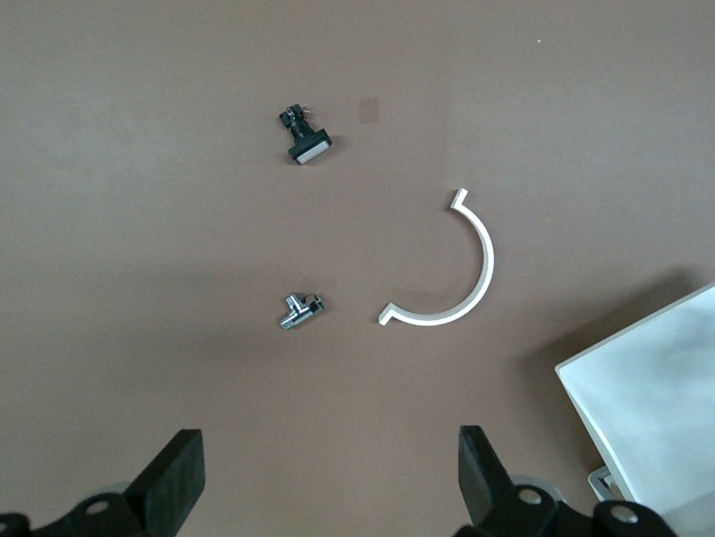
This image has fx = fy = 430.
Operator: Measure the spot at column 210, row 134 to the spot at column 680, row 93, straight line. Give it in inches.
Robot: About 22.4 inches
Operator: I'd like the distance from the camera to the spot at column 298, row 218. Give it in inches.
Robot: About 21.5 inches
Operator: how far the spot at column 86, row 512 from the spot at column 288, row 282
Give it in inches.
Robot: About 18.2 inches
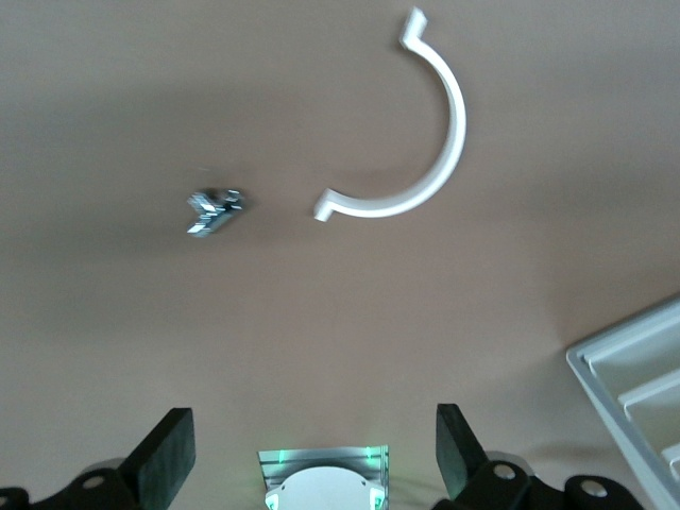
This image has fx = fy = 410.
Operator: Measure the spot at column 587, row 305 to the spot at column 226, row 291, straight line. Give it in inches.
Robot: About 16.6 inches
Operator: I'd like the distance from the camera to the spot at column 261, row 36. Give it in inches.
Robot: About 13.3 inches
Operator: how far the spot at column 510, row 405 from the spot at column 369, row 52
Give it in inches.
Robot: About 19.2 inches
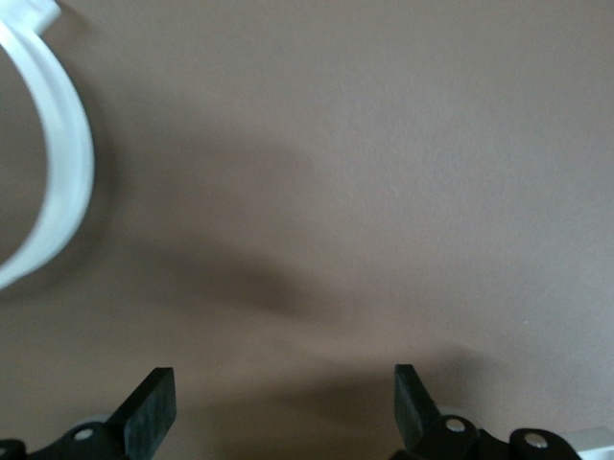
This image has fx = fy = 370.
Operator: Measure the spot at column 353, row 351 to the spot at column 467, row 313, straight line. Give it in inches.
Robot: About 3.0 inches
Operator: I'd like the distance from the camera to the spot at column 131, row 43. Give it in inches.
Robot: About 7.2 inches
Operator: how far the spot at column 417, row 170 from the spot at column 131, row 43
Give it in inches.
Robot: About 6.4 inches
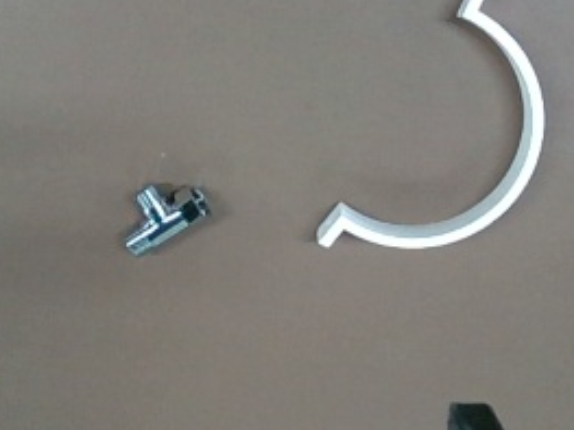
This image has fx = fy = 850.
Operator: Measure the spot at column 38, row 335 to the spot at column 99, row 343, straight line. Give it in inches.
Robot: About 1.7 inches
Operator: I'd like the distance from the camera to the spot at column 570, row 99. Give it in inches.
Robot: About 21.3 inches
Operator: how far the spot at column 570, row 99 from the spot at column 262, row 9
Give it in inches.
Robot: About 8.1 inches
